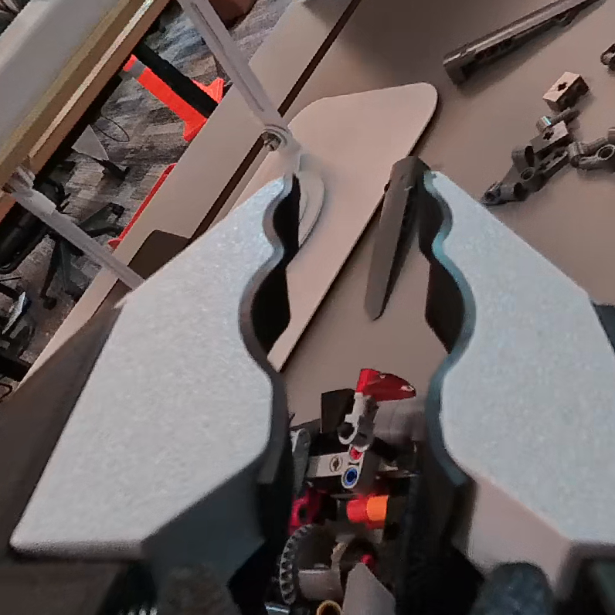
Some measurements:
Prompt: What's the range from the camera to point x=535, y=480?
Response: Its depth is about 69 mm.

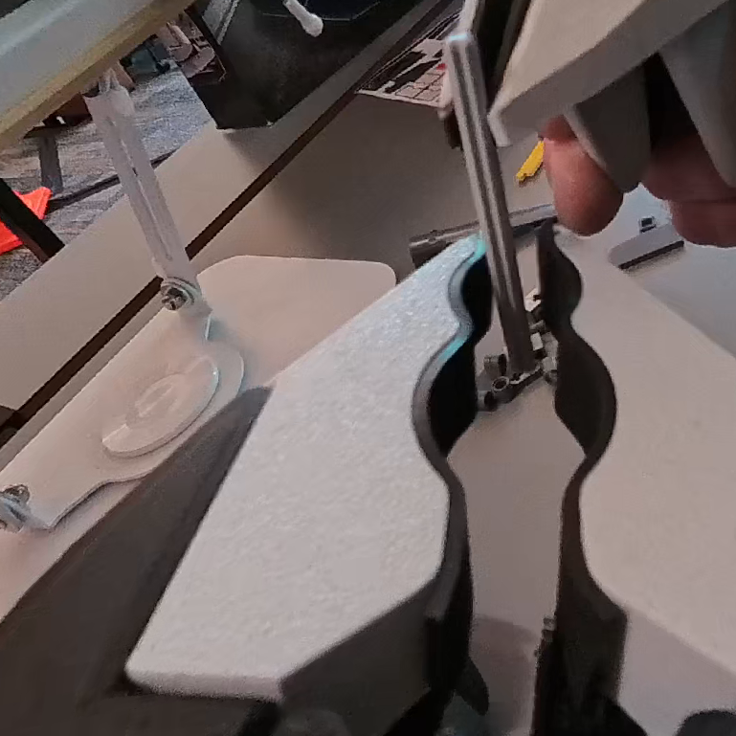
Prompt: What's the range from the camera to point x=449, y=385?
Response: Its depth is about 100 mm.

